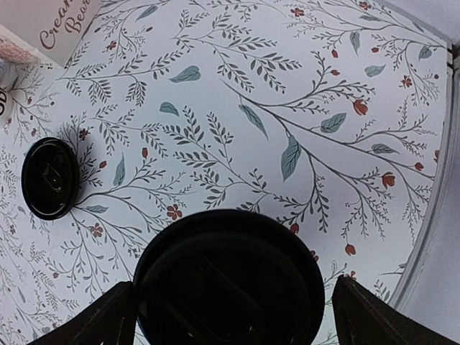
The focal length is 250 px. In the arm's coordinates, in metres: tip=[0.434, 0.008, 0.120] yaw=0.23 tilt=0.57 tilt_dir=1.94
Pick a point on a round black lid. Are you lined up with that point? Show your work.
Round black lid: at (226, 277)
Where the gripper would land: (234, 296)
Error right in the picture ≈ -0.003 m
Error up in the picture ≈ 0.011 m
Picture right, in the arm's axes = (cos(yaw), sin(yaw)) = (cos(0.23), sin(0.23)) = (0.974, 0.228)
Picture up, in the arm's axes = (-sin(yaw), cos(yaw)) = (-0.228, 0.974)
Move = error right · picture right + error up · picture up = -0.003 · (0.974, 0.228) + 0.011 · (-0.228, 0.974) = (-0.005, 0.010) m
New position = tip + move = (0.434, 0.008) + (-0.005, 0.010) = (0.429, 0.018) m
Distance to move = √((-0.005)² + 0.010²) = 0.011 m
Lined up (within 0.02 m)? 0.011 < 0.02, so yes
